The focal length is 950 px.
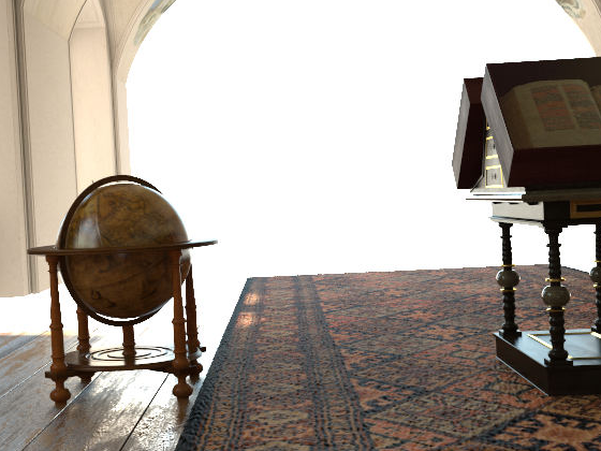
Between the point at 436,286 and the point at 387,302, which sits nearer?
the point at 387,302

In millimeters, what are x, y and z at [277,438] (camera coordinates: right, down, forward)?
(-118, 1076, 4810)

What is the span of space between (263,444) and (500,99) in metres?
2.39

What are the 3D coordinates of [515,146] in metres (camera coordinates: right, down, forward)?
(1.15, -0.42, 5.27)

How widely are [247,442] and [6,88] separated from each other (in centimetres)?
981

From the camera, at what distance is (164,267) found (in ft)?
19.7

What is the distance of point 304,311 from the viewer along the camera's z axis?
9990 millimetres

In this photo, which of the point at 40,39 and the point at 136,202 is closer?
the point at 136,202

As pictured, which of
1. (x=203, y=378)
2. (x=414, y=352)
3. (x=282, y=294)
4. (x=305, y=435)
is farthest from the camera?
(x=282, y=294)

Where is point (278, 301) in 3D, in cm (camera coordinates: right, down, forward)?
(-26, 88, 1111)

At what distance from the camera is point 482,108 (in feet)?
20.9

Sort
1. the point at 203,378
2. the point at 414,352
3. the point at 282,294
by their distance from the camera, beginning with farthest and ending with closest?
the point at 282,294 > the point at 414,352 > the point at 203,378

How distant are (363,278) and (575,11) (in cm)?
1197

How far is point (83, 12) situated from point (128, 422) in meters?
16.8

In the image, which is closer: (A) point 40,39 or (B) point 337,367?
(B) point 337,367

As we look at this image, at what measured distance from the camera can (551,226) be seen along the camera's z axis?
18.1 feet

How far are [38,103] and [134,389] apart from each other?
29.6 ft

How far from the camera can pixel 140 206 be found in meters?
6.00

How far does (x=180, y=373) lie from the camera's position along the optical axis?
586 cm

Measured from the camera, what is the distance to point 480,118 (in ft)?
21.1

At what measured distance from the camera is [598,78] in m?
5.67

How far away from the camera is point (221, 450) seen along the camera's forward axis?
15.1ft

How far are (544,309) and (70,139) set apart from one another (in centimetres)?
980
